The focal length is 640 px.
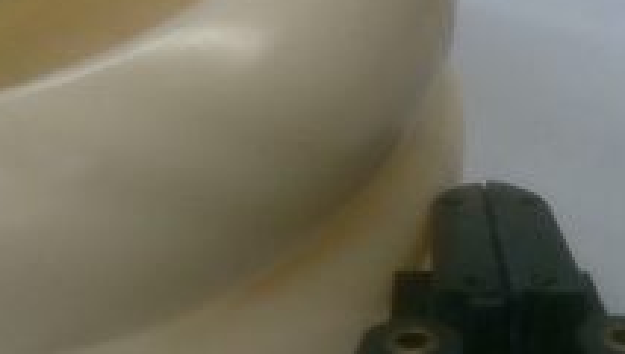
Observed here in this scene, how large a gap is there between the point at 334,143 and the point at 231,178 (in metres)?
0.013

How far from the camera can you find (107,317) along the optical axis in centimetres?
7.3

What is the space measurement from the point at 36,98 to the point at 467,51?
15.1 centimetres

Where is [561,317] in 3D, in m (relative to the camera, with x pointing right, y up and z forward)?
(0.029, -0.016, 0.070)

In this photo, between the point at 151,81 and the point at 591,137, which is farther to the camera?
the point at 591,137

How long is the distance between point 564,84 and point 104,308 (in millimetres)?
147

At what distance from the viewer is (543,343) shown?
71 mm

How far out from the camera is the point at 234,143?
0.225 feet

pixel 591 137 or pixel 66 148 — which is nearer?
pixel 66 148

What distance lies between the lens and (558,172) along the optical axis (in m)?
0.159

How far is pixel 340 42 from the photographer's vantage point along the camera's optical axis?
2.86 inches

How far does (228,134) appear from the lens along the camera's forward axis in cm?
6.8

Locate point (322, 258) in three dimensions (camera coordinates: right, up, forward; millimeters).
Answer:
(2, -12, 92)

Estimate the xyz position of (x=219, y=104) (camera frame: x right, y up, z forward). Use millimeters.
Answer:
(-9, 7, 67)

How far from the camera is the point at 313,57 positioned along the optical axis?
2.79 inches

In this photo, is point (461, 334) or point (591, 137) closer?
point (461, 334)

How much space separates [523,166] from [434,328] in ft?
0.346

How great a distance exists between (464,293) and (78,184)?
42mm

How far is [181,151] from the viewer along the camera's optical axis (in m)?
0.067

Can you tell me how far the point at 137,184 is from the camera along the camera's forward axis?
0.066 m

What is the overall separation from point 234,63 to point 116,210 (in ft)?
0.060
